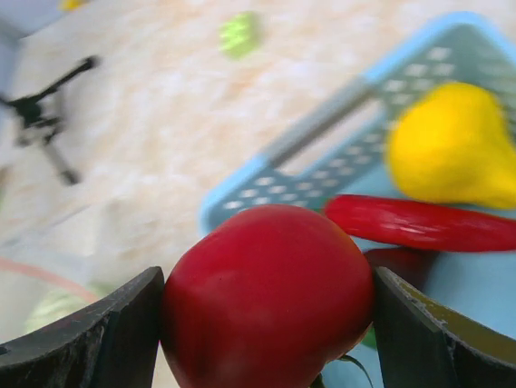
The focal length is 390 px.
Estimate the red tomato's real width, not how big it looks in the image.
2.8in.

